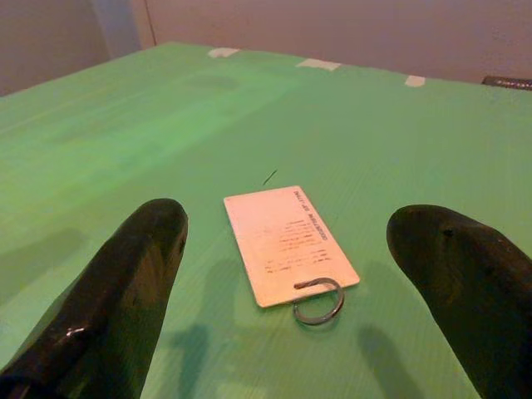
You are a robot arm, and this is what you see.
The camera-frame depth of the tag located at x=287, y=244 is 19 centimeters.
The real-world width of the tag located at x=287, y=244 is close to 5 centimeters.
